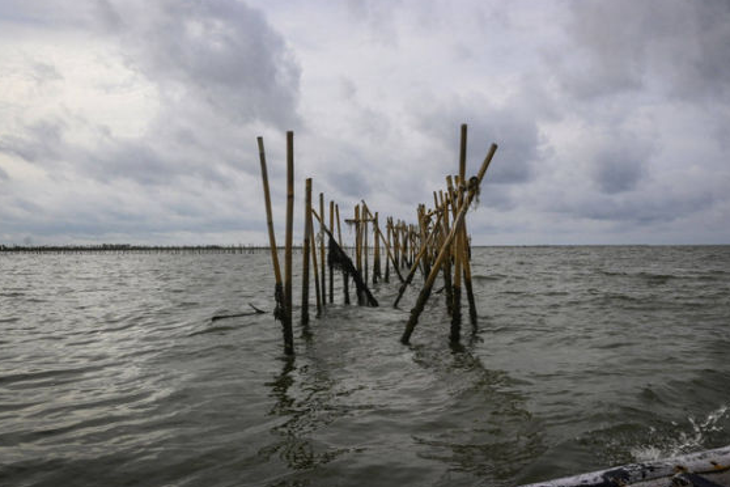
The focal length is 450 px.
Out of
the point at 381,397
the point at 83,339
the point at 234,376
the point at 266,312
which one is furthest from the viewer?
the point at 266,312

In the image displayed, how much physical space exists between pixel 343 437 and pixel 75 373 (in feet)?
15.9

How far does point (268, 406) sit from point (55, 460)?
206 centimetres

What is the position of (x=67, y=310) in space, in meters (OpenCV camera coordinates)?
(-8.84, 2.01, 13.46)

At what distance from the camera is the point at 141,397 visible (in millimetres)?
5739

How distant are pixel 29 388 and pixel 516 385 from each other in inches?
258

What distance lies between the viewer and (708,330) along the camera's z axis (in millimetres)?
9502

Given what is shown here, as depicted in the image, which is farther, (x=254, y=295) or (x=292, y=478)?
(x=254, y=295)

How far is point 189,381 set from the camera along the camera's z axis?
21.1 feet

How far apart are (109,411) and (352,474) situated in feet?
10.7

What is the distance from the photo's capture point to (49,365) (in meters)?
7.29

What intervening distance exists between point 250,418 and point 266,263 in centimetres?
4968

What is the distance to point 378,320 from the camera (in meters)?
11.5

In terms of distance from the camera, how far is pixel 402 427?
4566 mm

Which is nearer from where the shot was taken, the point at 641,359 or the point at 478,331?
the point at 641,359

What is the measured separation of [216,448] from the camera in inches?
165

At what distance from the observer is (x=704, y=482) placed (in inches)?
85.5

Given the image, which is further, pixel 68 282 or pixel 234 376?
pixel 68 282

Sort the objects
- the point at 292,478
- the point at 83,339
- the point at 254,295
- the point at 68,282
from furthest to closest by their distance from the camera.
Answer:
the point at 68,282 → the point at 254,295 → the point at 83,339 → the point at 292,478

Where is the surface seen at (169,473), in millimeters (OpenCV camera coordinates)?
(-1636, 1925, 3774)

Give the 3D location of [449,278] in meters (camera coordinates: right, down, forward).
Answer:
(2.11, 0.88, 11.13)

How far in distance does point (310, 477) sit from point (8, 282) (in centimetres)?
2769

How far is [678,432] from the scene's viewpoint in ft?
14.6
